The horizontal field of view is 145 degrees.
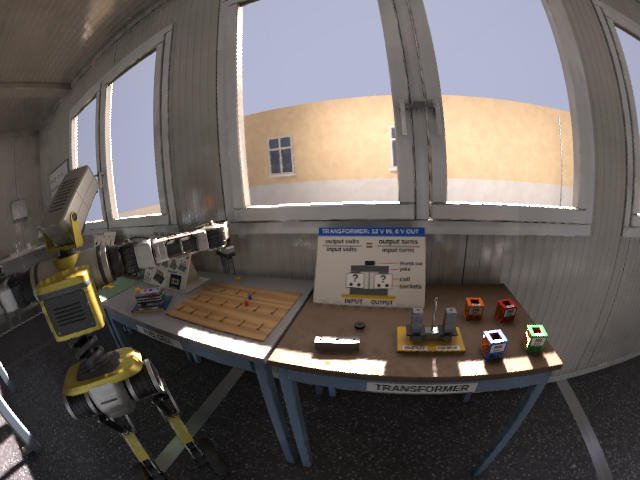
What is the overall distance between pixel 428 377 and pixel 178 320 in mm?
879

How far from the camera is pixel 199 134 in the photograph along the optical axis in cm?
116.4

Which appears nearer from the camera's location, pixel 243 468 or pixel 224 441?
pixel 243 468

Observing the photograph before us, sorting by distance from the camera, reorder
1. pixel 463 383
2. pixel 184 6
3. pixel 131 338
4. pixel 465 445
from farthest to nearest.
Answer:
pixel 131 338
pixel 184 6
pixel 465 445
pixel 463 383

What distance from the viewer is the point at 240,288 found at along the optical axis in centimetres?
110.4

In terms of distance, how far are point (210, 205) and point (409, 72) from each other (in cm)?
114.8

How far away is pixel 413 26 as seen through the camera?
74.6cm

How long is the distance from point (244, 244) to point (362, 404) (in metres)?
1.107

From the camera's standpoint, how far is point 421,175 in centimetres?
92.9

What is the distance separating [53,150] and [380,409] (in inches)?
173.08

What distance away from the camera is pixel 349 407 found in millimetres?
1207

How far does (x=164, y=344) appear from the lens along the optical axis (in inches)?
69.63

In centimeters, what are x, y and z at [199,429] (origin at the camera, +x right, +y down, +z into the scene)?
(-66.9, 105.2, 101.9)

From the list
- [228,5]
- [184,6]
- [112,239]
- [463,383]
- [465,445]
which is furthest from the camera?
[112,239]

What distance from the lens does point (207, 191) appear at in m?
1.242

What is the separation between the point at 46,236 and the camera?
0.445 m

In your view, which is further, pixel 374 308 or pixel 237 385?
pixel 237 385

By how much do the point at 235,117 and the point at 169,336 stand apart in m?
0.988

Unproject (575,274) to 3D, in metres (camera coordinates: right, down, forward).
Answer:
(1.293, 0.175, 0.808)

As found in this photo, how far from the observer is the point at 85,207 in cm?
55.0

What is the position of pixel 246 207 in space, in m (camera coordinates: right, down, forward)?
(-0.357, -0.158, 1.189)

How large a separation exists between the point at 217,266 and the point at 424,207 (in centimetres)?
111.3

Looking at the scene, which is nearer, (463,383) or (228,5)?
(463,383)
